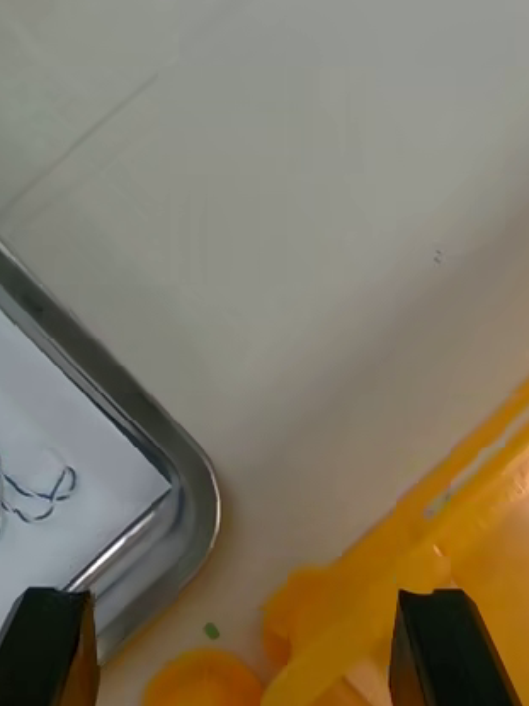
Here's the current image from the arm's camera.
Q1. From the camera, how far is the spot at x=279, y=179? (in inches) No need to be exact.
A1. ~11 in

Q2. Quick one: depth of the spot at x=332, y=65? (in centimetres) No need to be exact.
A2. ~28 cm

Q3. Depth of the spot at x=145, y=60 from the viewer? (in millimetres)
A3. ~267 mm

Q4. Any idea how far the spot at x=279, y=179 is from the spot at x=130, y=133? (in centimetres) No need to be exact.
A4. ~7 cm

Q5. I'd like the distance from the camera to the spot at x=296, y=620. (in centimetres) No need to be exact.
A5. ~29 cm

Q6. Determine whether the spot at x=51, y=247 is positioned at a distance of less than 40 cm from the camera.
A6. yes

